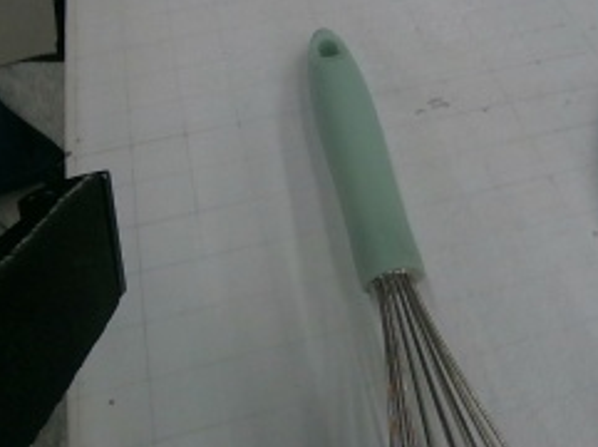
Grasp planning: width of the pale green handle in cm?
2.1 cm
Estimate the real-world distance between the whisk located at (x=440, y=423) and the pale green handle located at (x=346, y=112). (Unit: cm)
11.3 cm
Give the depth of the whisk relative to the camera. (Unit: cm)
17.0 cm
